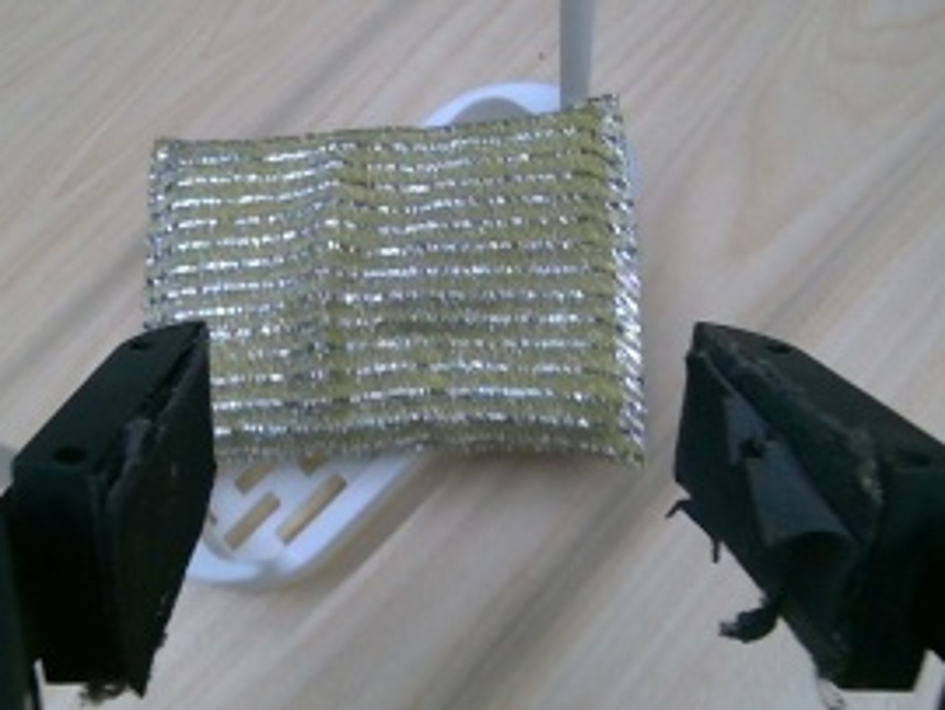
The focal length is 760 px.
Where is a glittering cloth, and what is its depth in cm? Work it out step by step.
Position in the image: (400, 264)
Endpoints: (147, 295), (634, 279)
Size in pixels = sqrt((634 - 147)**2 + (295 - 279)**2) = 487 px
Physical size ~ 12.1 cm
Depth = focal length * physical size / size in pixels = 760 * 12.1 / 487 = 18.9 cm
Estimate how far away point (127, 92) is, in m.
0.277
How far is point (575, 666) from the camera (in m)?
0.183
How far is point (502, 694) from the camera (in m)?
0.184
